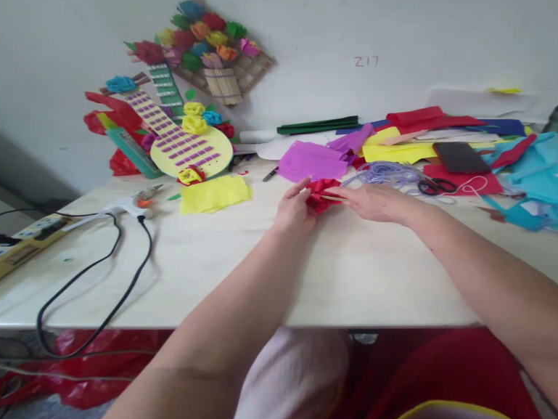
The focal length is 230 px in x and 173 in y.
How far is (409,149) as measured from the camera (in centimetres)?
49.4

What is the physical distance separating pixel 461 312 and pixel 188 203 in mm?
496

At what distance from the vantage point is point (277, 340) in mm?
311

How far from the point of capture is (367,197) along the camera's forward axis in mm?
283

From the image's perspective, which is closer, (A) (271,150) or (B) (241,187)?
(B) (241,187)

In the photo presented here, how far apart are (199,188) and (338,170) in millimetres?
316

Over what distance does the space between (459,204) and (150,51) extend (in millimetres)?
818

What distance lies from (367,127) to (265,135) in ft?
1.042

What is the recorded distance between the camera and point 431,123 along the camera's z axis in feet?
1.698

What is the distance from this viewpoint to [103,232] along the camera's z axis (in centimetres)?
50.5

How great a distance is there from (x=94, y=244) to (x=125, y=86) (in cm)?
49.7

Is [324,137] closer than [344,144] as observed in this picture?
No

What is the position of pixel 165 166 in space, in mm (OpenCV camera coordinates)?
(-270, -144, 603)

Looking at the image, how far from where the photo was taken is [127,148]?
59.0 centimetres

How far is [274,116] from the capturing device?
724mm

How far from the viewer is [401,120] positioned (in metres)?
0.522

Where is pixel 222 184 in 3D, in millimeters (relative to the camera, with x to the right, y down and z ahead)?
(-126, -80, 551)

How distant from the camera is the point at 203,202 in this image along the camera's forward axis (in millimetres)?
498

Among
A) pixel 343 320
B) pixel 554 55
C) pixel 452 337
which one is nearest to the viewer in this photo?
pixel 343 320

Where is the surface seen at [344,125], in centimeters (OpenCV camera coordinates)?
(20.8, -35.5, 66.4)

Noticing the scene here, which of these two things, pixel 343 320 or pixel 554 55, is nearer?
pixel 343 320

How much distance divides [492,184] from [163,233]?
1.993 ft

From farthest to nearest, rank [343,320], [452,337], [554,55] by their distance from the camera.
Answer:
[554,55] → [452,337] → [343,320]
